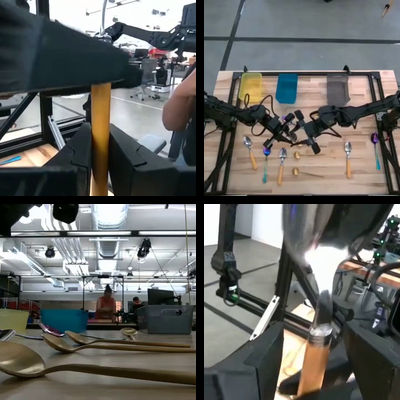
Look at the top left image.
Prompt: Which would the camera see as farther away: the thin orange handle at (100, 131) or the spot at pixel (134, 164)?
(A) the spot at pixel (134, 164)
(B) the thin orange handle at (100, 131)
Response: B

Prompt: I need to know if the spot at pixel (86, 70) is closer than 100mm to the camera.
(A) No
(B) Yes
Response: B

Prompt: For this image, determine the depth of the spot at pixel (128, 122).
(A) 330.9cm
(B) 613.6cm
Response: A

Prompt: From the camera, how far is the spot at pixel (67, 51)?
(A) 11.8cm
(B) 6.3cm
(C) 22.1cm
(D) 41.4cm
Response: B

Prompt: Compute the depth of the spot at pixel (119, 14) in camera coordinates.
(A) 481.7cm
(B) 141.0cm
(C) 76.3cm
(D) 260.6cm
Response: A

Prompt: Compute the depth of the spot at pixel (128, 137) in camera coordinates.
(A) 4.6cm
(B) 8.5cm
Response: B

